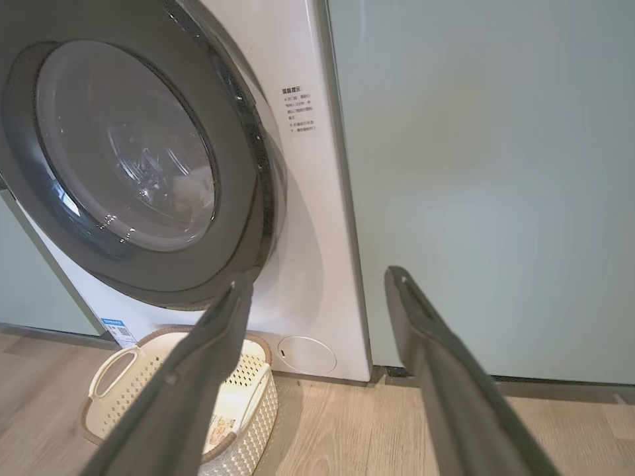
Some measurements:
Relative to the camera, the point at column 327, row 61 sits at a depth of 12.7in.
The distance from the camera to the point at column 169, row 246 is 20.7in.
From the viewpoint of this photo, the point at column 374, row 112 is 13.3in away.
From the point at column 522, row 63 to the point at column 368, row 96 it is 5.6in.
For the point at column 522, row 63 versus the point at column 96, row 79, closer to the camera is the point at column 522, row 63.
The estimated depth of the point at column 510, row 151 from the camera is 12.9in.
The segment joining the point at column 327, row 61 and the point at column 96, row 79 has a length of 12.5in.
